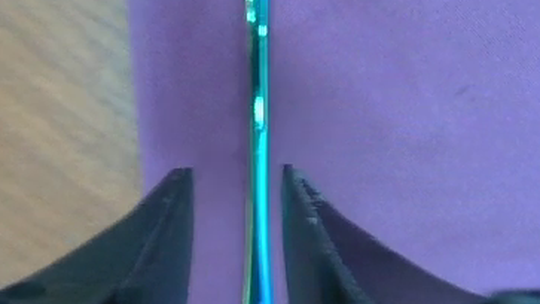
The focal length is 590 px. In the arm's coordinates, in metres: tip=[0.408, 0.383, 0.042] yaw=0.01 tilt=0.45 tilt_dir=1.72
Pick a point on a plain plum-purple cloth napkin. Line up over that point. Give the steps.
Plain plum-purple cloth napkin: at (488, 18)
Spot straight below the gripper: (241, 138)
Offset right in the picture ≈ 0.062 m
Offset up in the picture ≈ 0.037 m
Picture right, in the arm's axes = (cos(yaw), sin(yaw)) = (cos(0.01), sin(0.01)) = (1.000, 0.010)
Picture up, in the arm's axes = (-sin(yaw), cos(yaw)) = (-0.010, 1.000)
Move = offset right × picture right + offset up × picture up = 0.062 × (1.000, 0.010) + 0.037 × (-0.010, 1.000) = (0.062, 0.038) m
Goal = tip + move = (0.408, 0.383) + (0.062, 0.038) = (0.470, 0.421) m
Length of the move = √(0.062² + 0.038²) = 0.073 m
Lined up before the move (within 0.02 m)? 0.073 ≥ 0.02, so no
